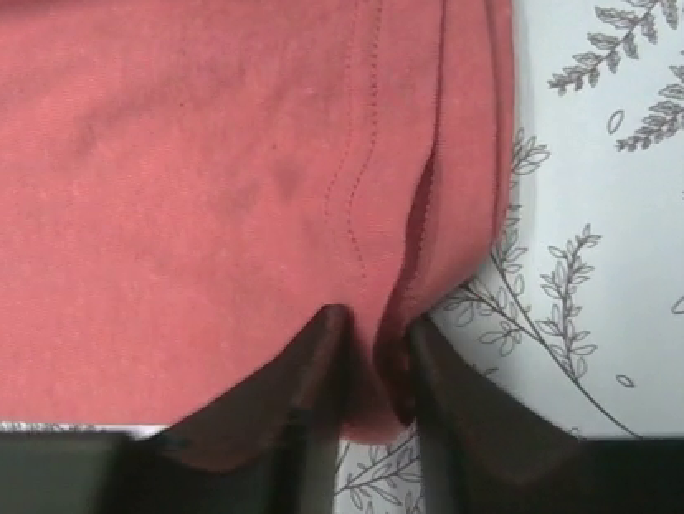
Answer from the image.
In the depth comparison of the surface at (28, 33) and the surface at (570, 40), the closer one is the surface at (570, 40).
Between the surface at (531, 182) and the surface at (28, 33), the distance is 127 mm.
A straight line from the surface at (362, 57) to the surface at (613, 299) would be 78 mm long.
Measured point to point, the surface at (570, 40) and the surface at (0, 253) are 149 mm apart.
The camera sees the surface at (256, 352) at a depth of 159 mm.
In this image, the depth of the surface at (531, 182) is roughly 143 mm.
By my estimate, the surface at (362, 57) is 144 mm from the camera.
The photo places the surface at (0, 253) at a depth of 172 mm.
